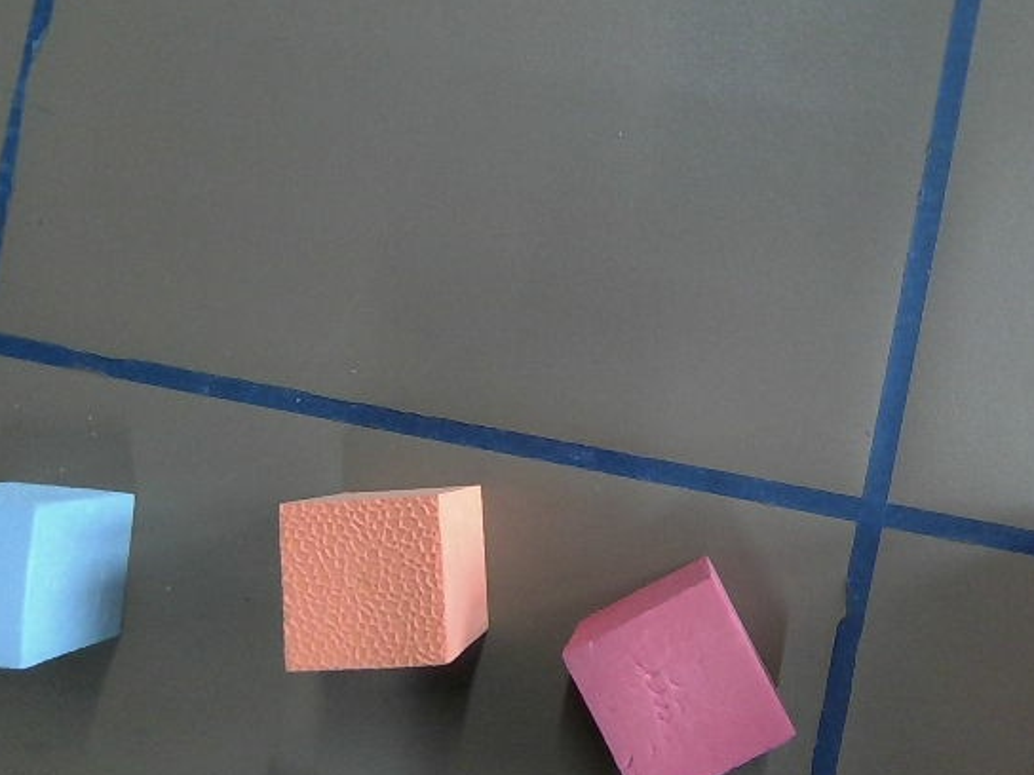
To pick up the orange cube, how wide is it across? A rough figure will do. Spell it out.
Eighty millimetres.

